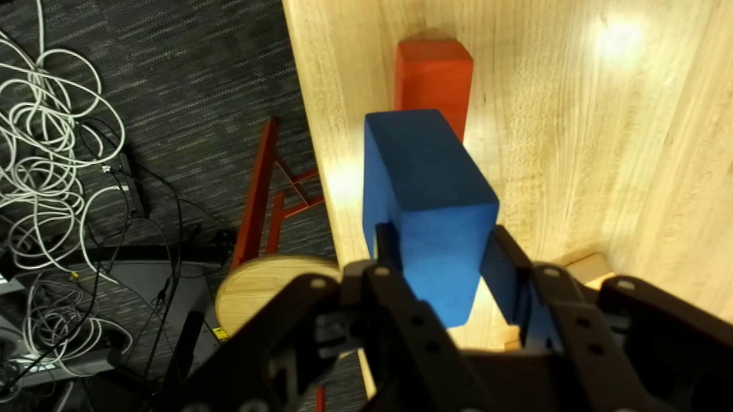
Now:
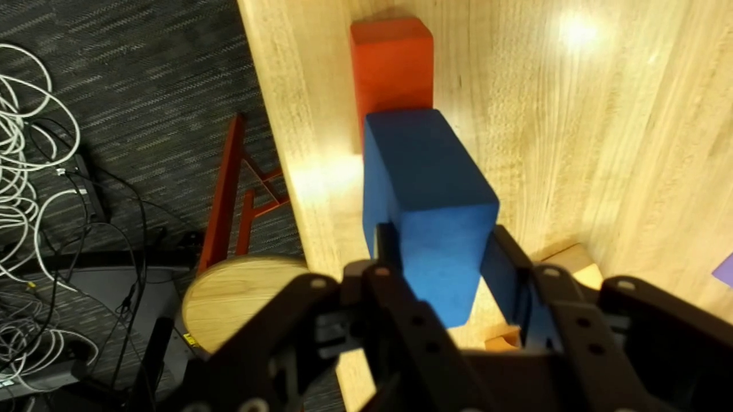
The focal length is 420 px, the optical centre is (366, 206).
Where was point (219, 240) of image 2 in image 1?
[251, 238]
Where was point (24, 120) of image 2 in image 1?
[75, 120]
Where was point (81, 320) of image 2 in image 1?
[117, 310]
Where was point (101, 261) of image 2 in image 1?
[139, 254]
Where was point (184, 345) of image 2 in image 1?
[213, 339]
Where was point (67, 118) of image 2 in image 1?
[114, 119]
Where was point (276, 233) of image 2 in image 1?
[304, 234]
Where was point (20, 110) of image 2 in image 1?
[72, 111]
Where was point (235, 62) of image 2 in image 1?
[271, 68]
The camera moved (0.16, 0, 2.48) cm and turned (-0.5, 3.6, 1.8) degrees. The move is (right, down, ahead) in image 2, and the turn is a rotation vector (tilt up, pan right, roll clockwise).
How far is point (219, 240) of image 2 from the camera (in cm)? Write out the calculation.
Same point in image 1: (251, 238)
Lens distortion: small
With the camera's turn undone = (251, 238) rotated by (0.5, -3.6, -1.8) degrees = (223, 239)
Disparity in x = 223 - 219 = 4 px, too small to triangulate
Depth by eye ≈ 88.4 cm
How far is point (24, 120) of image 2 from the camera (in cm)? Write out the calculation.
Same point in image 1: (75, 120)
Lens distortion: small
With the camera's turn undone = (75, 120) rotated by (0.5, -3.6, -1.8) degrees = (31, 122)
Disparity in x = 31 - 24 = 7 px, too small to triangulate
Depth by eye ≈ 117.8 cm
